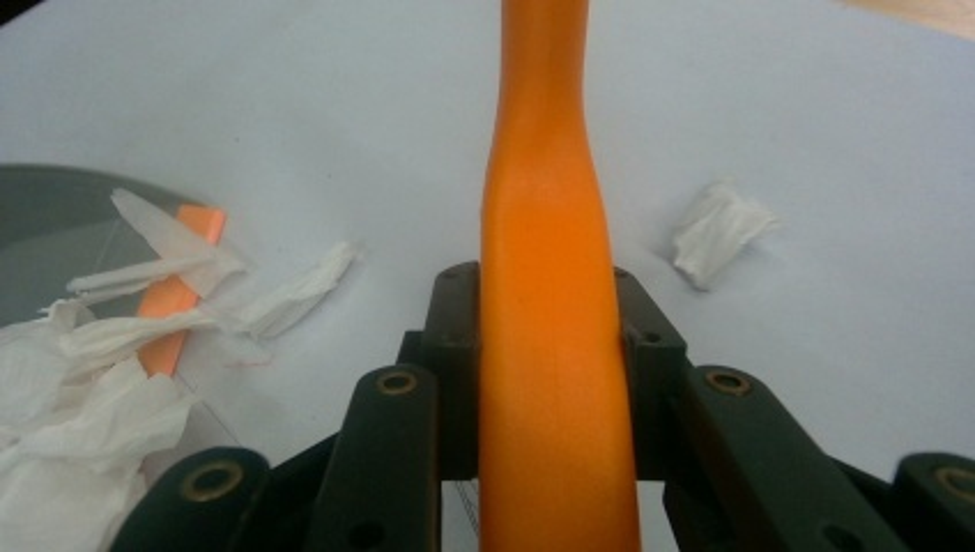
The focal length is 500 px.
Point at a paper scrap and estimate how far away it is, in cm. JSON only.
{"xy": [725, 219], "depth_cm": 17.6}
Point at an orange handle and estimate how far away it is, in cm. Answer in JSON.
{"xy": [557, 442], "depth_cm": 7.2}
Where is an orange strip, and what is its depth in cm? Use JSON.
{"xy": [171, 297], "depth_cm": 18.0}
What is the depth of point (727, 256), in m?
0.169
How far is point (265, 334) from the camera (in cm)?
17.2
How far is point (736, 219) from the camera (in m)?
0.175
